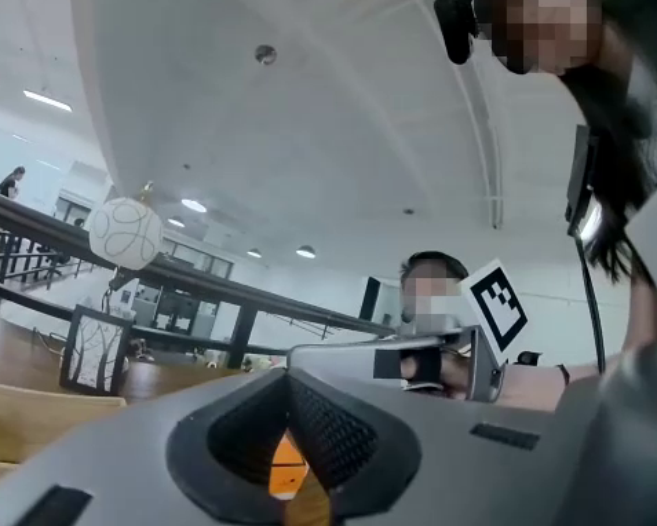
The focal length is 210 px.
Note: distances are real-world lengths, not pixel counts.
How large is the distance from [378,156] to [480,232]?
2792 mm

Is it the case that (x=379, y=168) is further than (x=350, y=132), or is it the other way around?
(x=379, y=168)

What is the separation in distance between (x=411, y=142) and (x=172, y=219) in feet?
20.119

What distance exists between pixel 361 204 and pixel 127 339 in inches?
161.85

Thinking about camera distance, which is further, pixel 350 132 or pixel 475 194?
pixel 475 194

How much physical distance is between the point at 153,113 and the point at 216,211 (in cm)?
286.1

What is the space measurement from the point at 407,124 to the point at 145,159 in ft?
15.235

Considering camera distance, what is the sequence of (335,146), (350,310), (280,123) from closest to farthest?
(280,123) → (335,146) → (350,310)

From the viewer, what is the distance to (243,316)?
27.82 inches

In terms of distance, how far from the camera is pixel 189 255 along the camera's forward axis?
559.8cm

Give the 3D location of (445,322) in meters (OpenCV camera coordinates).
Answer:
(0.090, 0.045, 0.151)

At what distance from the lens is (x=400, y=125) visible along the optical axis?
2.502 meters

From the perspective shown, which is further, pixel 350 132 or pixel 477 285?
pixel 350 132

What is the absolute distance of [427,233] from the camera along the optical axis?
4421 millimetres

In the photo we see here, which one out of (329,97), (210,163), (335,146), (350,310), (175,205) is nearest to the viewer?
(329,97)

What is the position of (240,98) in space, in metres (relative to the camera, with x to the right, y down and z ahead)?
(-1.081, -2.239, 2.201)

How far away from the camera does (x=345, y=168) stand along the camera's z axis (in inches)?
130.04

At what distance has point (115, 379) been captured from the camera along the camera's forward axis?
0.213 metres

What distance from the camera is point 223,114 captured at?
240.5cm

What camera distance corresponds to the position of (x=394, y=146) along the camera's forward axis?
9.222 ft

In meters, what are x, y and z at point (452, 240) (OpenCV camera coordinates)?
(2.783, -0.506, 4.476)

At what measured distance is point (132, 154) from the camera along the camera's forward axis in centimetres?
241.7

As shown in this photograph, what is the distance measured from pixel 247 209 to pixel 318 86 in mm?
3255
